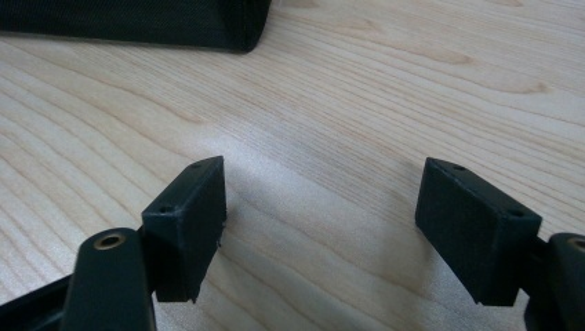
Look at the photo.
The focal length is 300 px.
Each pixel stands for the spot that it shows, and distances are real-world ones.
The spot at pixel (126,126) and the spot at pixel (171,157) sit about 3 cm from each other.
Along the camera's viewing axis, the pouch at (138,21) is 14 cm out.
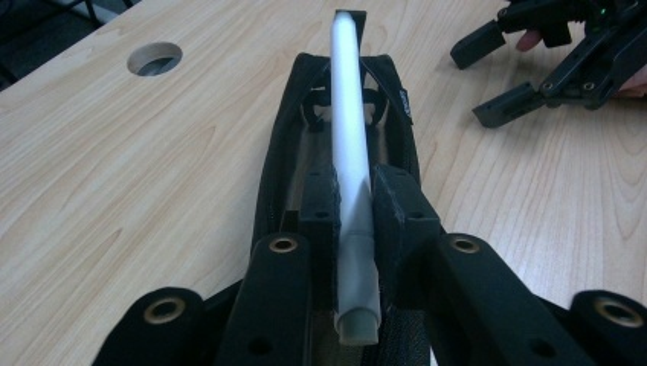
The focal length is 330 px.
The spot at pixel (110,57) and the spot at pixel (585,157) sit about 41 cm from each other.
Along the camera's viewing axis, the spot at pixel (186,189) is 23 cm out.
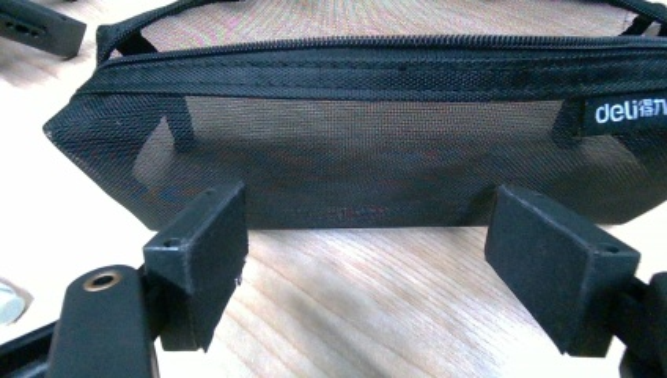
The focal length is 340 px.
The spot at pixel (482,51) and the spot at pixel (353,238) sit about 8 cm from each other.
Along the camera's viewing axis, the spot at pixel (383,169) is 11 cm out.
